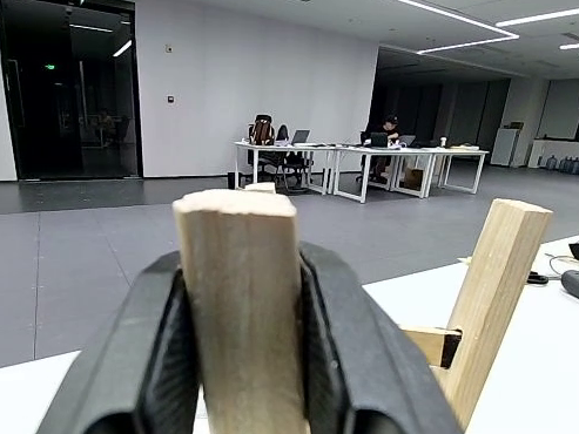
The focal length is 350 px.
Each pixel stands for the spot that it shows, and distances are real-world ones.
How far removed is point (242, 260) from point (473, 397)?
8.60 inches

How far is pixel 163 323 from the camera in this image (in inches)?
2.48

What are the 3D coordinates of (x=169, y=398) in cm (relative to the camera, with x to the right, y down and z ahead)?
(-2.1, 3.2, 5.9)

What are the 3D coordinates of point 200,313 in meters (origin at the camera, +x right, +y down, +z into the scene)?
(-0.019, 0.020, 0.072)

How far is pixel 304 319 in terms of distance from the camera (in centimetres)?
7.4

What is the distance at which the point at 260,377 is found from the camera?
0.246ft

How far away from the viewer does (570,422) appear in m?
0.36

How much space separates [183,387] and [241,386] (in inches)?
0.54

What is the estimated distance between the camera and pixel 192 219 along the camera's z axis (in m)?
0.07

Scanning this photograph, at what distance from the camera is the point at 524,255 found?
0.622ft

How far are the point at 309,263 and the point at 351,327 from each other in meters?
0.02

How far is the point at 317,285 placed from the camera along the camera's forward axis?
0.07 m

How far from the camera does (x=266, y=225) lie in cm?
6.9

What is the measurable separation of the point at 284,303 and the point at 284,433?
3.3 cm

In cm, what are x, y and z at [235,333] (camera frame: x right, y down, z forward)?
(-1.1, 2.5, 7.2)

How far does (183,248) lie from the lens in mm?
70

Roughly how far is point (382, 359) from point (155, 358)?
38 mm

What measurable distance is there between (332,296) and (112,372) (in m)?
0.04
